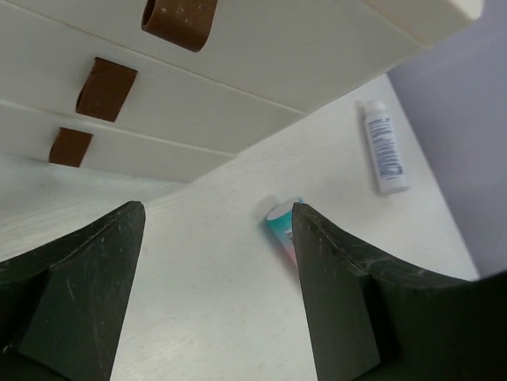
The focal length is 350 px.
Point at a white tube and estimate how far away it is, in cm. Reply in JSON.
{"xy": [387, 164], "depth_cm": 51.9}
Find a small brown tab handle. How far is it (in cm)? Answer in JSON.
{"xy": [179, 12], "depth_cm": 11.1}
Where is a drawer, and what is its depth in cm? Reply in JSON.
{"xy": [295, 42], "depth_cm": 15.6}
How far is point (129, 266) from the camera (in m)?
0.132
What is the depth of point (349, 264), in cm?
8.2
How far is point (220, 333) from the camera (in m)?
0.308
